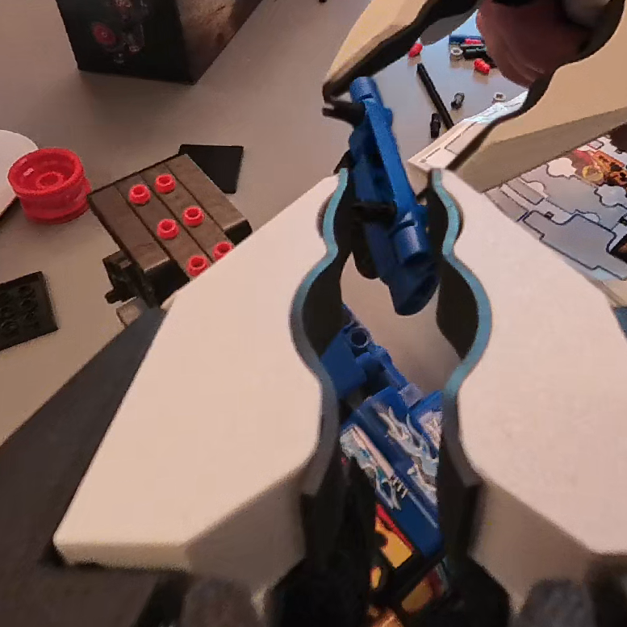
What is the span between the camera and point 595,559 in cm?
6.2

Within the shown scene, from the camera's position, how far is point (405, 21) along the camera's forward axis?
15.6 centimetres

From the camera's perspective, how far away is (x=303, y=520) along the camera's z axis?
75mm

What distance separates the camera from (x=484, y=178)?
0.163m

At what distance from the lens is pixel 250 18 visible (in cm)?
41.4

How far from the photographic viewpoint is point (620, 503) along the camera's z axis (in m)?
0.066

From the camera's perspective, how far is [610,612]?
0.061 m

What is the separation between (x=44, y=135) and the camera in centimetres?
35.1

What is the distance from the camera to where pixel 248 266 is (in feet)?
0.342
